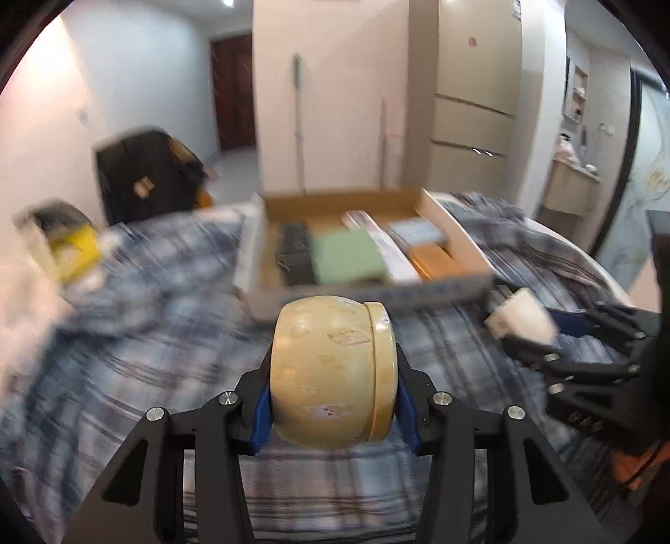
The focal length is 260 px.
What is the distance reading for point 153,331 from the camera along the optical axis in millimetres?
207

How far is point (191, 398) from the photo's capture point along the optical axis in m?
0.15

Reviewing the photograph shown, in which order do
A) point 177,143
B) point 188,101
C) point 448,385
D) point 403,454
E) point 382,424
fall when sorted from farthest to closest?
point 188,101, point 177,143, point 448,385, point 403,454, point 382,424

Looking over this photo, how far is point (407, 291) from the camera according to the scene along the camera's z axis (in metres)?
0.22

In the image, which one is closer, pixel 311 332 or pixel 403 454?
pixel 311 332

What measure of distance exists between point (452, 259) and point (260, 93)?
157.3 cm

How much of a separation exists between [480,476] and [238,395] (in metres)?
0.17

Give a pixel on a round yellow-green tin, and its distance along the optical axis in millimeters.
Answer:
(333, 371), 84 millimeters

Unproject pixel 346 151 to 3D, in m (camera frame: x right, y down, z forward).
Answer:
(0.076, -0.849, 1.518)

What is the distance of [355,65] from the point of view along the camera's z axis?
3.737 feet

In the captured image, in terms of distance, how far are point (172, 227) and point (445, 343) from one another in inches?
15.34

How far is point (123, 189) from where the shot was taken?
0.95m

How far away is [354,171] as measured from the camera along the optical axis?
1.61m

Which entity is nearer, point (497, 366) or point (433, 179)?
point (497, 366)

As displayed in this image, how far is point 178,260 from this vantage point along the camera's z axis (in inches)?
10.30

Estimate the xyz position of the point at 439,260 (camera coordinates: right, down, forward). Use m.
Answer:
(0.115, -0.024, 0.264)

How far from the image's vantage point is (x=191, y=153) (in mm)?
1123

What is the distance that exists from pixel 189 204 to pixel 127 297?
50.09 inches
